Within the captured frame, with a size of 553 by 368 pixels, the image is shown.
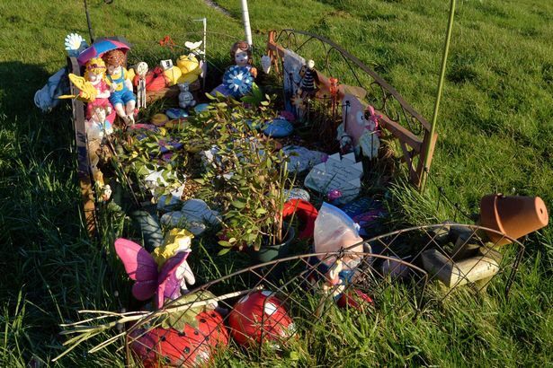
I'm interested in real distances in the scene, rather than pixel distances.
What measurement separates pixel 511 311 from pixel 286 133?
94.6 inches

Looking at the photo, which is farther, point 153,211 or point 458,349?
point 153,211

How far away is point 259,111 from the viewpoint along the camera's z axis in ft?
15.9

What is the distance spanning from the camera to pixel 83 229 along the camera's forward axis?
315 cm

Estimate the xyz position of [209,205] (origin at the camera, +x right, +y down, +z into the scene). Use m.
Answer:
(-0.46, 0.15, 3.62)

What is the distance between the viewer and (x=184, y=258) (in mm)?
2422

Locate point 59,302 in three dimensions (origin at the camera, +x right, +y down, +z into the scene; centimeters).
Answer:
(-113, 62, 277)

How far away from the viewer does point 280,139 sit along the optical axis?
14.8ft

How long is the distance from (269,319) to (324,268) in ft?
1.47

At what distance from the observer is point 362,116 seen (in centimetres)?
385

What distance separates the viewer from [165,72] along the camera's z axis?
4.93 m

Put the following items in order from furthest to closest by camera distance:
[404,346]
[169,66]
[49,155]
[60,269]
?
[169,66]
[49,155]
[60,269]
[404,346]

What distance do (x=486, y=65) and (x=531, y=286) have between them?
3491mm

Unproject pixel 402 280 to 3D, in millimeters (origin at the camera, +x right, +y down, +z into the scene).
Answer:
(644, 494, 2713)

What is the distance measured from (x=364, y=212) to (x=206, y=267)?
3.82ft

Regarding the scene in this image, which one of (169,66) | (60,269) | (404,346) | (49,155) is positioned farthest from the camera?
(169,66)

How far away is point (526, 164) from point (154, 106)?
3225 millimetres

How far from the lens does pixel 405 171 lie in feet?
11.7

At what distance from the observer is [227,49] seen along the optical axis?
19.3 ft

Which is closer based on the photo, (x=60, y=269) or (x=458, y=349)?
(x=458, y=349)

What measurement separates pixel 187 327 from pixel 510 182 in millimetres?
2589

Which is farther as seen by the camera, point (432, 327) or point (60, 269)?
point (60, 269)

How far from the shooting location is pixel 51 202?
342 cm
